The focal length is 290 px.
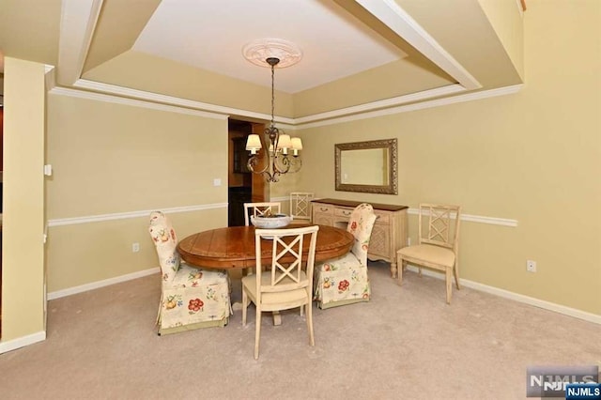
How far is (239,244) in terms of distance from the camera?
2.55 metres

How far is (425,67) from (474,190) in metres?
1.56

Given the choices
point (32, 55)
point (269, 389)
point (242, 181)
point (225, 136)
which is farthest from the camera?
point (242, 181)

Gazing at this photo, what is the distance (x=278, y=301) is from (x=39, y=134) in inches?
90.0

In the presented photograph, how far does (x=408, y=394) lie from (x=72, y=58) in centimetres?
341

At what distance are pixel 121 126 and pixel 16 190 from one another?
157 centimetres

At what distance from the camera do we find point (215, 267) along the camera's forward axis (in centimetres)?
223

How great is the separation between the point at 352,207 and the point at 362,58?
76.6 inches

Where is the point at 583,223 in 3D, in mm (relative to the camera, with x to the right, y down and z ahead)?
(2607, 212, 2635)

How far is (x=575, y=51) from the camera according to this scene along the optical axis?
2.60 m

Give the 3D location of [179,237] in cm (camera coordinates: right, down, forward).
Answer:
(-174, 53, 412)

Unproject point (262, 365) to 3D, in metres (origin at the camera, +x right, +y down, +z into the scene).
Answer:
(-0.27, 1.16, 2.00)

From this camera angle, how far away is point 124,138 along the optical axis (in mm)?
3535

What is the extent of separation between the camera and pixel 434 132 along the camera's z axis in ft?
12.0

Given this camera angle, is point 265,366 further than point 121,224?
No

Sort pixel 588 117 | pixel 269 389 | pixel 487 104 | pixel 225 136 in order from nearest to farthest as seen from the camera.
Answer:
pixel 269 389
pixel 588 117
pixel 487 104
pixel 225 136

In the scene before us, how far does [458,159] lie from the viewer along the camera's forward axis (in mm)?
3441

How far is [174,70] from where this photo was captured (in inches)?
142

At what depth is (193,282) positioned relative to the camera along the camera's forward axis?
2439mm

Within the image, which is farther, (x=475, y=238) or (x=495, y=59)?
(x=475, y=238)

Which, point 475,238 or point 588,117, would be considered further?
point 475,238

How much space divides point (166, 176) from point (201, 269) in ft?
6.13

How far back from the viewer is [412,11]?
5.52 feet
